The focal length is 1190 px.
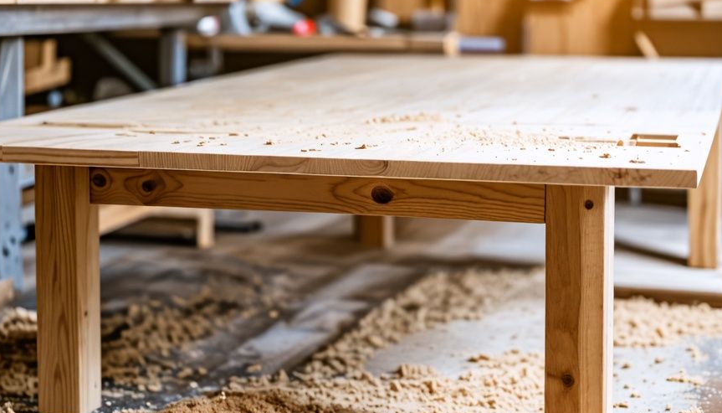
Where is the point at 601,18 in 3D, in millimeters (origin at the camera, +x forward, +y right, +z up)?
(5712, 1160, 906)

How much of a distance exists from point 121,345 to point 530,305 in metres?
1.26

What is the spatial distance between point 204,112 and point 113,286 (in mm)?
1204

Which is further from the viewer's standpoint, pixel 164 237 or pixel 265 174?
pixel 164 237

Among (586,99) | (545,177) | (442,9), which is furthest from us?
(442,9)

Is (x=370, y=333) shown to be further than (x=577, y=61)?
No

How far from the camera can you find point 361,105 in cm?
324

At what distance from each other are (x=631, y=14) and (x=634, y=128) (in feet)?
10.3

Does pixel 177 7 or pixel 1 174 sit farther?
pixel 177 7

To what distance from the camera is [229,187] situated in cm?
251

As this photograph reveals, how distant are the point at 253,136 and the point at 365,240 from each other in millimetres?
2160

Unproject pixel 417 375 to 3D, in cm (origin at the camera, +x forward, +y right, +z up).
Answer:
(303, 14, -43)

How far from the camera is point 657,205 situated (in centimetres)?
547

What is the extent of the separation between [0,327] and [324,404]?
109cm

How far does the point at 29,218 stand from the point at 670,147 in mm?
2562

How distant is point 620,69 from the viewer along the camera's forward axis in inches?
171

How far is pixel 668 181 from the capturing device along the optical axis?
6.87 ft

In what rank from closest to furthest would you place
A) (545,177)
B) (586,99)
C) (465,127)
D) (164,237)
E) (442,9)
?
(545,177), (465,127), (586,99), (164,237), (442,9)

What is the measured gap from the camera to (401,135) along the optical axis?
2.61m

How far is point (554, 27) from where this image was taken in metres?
5.79

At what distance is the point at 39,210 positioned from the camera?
2.64 metres

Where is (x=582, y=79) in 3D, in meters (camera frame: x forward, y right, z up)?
(4.00, 0.75, 0.43)

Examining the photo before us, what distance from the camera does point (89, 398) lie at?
277 cm
